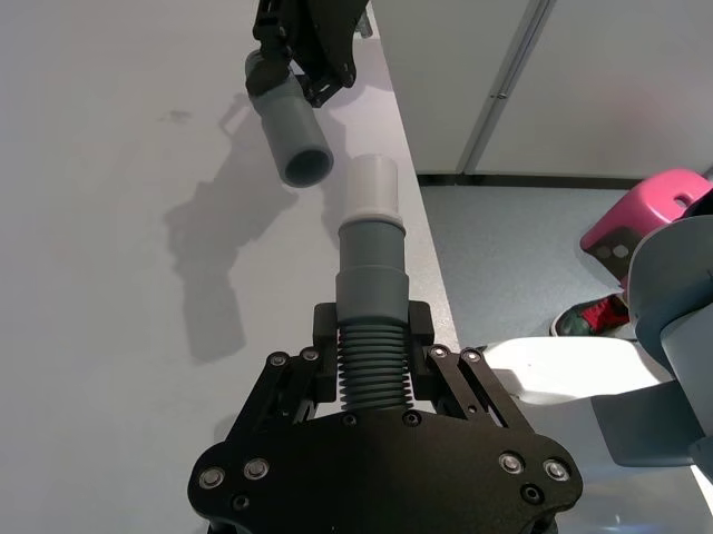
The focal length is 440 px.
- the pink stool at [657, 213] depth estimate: 130.9 cm.
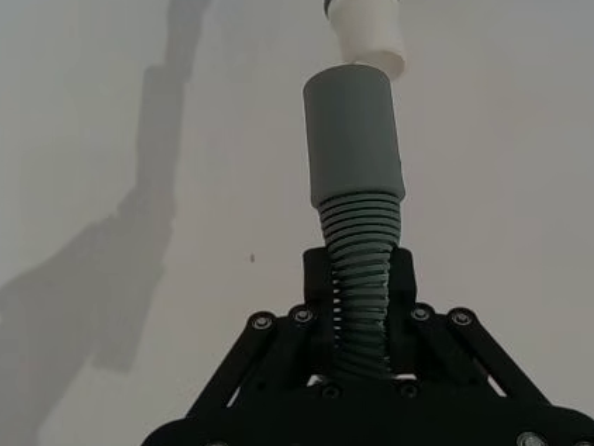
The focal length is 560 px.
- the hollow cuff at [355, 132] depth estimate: 16.4 cm.
